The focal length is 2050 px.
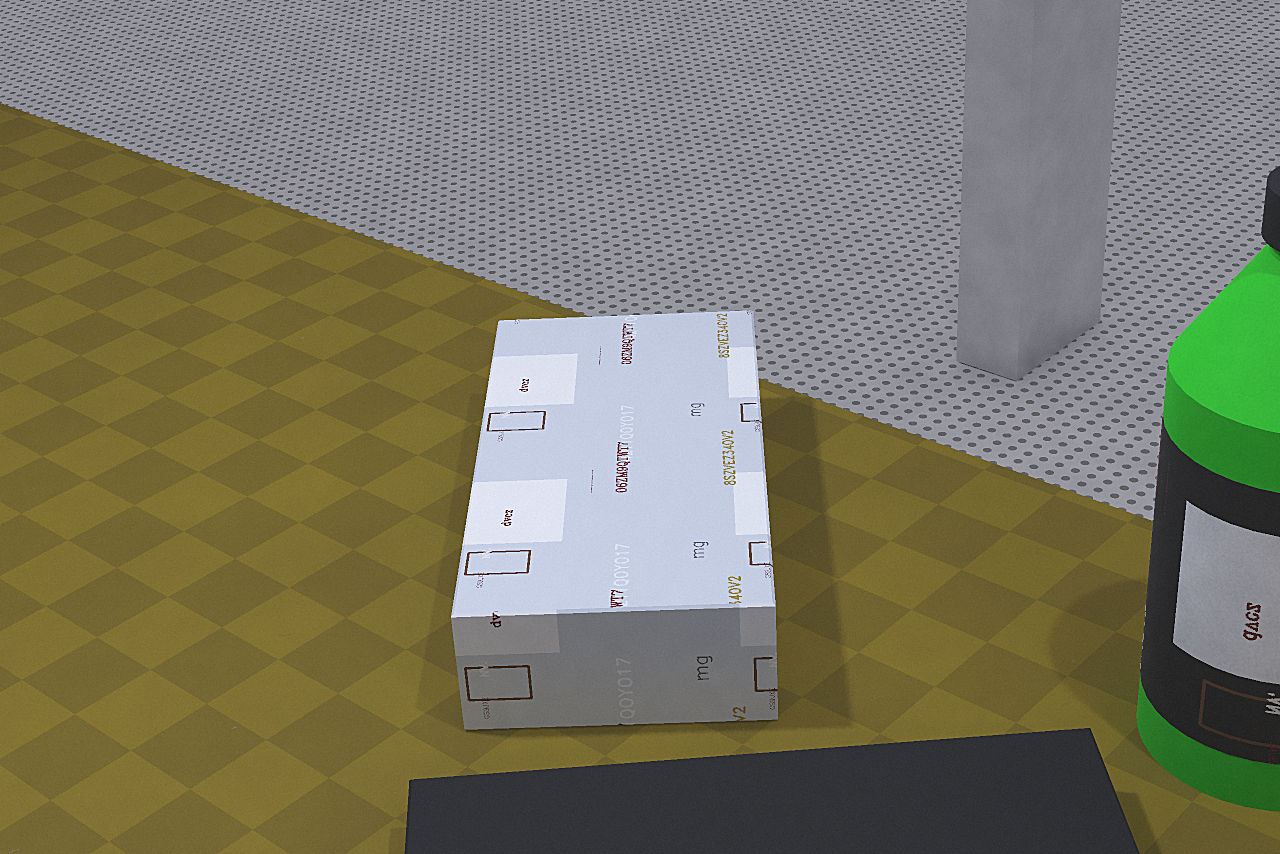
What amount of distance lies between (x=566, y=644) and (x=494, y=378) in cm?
13.3

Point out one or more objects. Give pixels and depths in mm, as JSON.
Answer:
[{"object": "box", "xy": [618, 528], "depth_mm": 572}]

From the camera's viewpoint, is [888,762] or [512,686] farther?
[512,686]

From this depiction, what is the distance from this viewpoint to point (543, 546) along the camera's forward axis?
0.566m

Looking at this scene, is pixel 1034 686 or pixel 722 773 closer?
pixel 722 773

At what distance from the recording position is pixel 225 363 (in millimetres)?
754

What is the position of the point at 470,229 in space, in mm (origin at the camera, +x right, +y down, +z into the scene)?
(-236, -275, 2853)

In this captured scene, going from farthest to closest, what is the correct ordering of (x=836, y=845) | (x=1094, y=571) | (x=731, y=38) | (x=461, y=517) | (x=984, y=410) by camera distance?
(x=731, y=38) > (x=984, y=410) > (x=461, y=517) > (x=1094, y=571) > (x=836, y=845)

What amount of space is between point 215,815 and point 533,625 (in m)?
0.096

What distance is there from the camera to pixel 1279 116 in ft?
10.025

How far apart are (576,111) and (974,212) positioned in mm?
1040

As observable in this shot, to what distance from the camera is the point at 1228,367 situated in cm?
47.3

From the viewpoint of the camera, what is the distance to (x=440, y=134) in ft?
10.386

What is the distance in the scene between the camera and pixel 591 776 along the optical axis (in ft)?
1.670

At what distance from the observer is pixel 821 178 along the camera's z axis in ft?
9.657

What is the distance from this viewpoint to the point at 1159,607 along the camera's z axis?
51.6 centimetres

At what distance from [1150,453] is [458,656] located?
180.5cm

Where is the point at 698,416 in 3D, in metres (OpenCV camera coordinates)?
(0.018, -0.003, 0.624)
